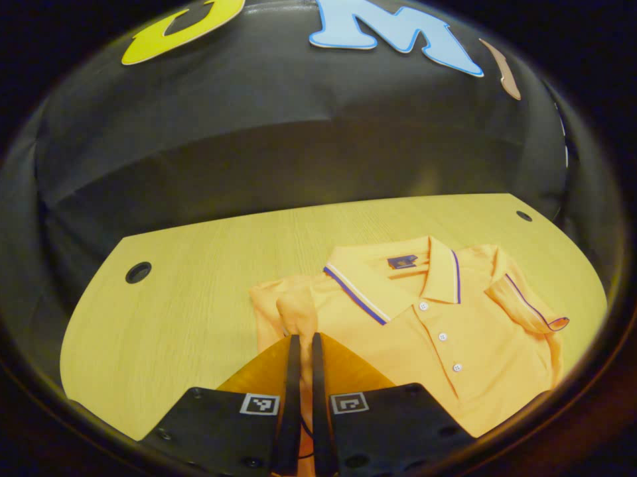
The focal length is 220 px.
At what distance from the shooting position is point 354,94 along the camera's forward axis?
0.279 meters

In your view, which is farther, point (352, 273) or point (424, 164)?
point (424, 164)

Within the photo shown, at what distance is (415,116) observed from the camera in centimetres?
31.2

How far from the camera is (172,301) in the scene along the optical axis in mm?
209

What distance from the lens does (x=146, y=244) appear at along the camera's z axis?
32.0 centimetres

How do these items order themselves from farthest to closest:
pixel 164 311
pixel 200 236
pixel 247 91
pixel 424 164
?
pixel 424 164 → pixel 200 236 → pixel 247 91 → pixel 164 311

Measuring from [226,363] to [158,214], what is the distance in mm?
382

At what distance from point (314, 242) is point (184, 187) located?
0.907ft

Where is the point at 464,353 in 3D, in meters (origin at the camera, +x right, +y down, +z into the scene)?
(0.127, 0.108, 0.122)

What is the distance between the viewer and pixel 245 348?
0.164 metres

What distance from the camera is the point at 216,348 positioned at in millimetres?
162

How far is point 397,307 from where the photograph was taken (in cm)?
17.3

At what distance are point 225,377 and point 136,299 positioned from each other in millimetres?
193

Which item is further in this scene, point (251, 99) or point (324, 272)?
point (251, 99)

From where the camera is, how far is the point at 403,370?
0.401ft

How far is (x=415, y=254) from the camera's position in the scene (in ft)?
0.818

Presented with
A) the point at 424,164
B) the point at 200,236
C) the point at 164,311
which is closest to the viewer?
the point at 164,311

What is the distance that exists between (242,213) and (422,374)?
0.401 m

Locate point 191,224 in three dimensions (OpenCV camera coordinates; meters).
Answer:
(-0.252, -0.033, 0.368)

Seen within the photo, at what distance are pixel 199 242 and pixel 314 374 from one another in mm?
313

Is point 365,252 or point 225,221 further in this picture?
point 225,221

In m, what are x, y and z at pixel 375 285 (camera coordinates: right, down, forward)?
(0.055, 0.051, 0.195)

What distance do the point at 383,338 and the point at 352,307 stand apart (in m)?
0.044
